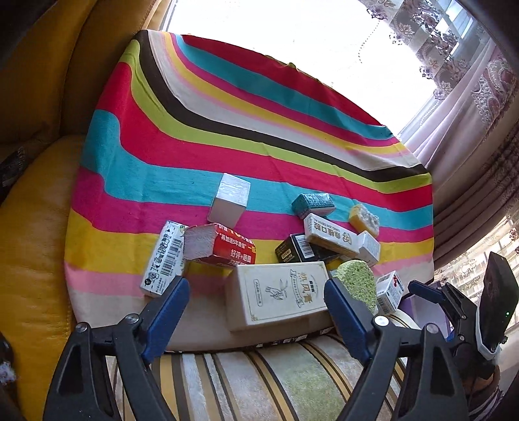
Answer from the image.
Image question: is the green sponge up or down from the striped cloth @ (x=188, y=110)?
down
What depth direction, closer to the camera or farther from it, takes the red pack to the striped cloth @ (x=188, y=110)?
farther
Against the red pack, is the green sponge positioned right or left in this shot?
right
Against the striped cloth @ (x=188, y=110), is the cream box @ (x=262, y=294) farther from or nearer to the camera? Reply farther or closer.
closer
versus the green sponge, is the striped cloth @ (x=188, y=110) farther or closer in camera depth?
farther
Is the width of the red pack shorter than 2 inches? Yes or no?
yes
